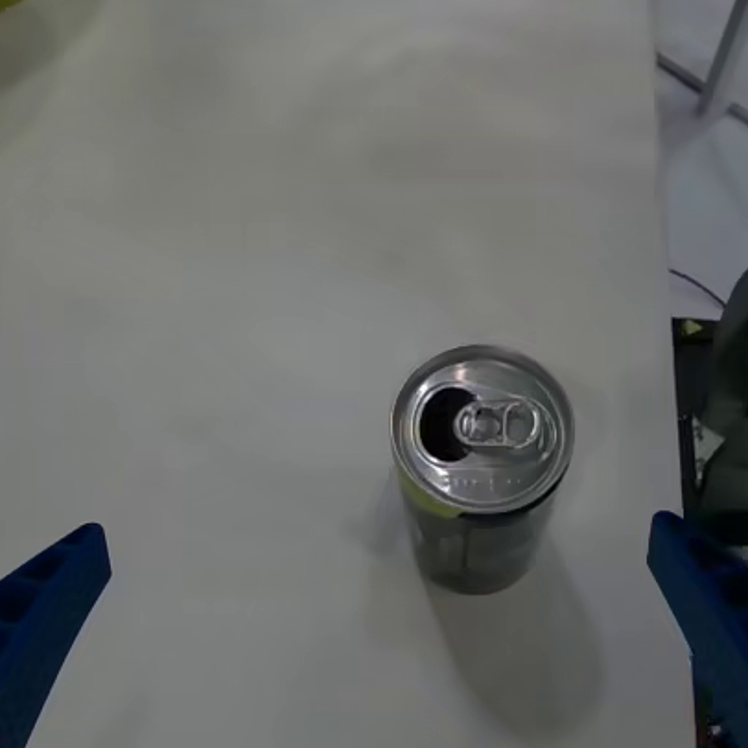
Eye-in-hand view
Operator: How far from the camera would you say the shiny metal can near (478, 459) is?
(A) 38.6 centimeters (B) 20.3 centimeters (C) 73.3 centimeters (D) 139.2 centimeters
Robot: B
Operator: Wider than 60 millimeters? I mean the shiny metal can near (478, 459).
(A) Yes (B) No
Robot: B
